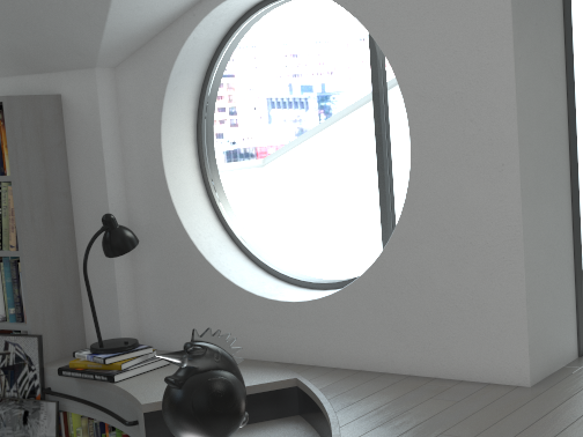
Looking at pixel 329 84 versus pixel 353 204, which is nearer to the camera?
pixel 353 204

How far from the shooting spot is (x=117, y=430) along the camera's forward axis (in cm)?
491

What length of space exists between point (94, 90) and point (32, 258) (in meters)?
0.90

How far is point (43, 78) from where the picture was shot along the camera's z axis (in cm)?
552

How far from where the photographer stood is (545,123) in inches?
168

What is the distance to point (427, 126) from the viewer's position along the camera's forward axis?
430 cm

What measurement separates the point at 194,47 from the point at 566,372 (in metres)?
2.39

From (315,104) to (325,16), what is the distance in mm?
2995

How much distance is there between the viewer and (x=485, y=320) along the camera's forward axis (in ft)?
13.9

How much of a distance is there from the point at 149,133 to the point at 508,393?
2.30 metres

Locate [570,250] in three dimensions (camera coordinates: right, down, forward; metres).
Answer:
(1.24, 0.14, 4.48)

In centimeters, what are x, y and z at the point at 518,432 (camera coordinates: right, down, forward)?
(81, 77, 359)

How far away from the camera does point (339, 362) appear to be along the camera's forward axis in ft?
15.5

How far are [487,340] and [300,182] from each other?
20.9 m

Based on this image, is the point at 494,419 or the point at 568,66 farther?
the point at 568,66

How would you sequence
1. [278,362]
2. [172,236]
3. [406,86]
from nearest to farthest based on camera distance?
[406,86], [278,362], [172,236]

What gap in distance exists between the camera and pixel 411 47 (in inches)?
169

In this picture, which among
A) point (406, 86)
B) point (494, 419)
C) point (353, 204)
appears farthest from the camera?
point (353, 204)

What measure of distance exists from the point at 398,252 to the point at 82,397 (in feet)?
5.78

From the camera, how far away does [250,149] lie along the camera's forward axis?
35.1m

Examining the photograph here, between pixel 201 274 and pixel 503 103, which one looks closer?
pixel 503 103

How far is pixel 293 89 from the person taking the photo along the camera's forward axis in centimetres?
3510

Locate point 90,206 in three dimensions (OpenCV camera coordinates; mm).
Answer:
(-1032, -62, 5438)
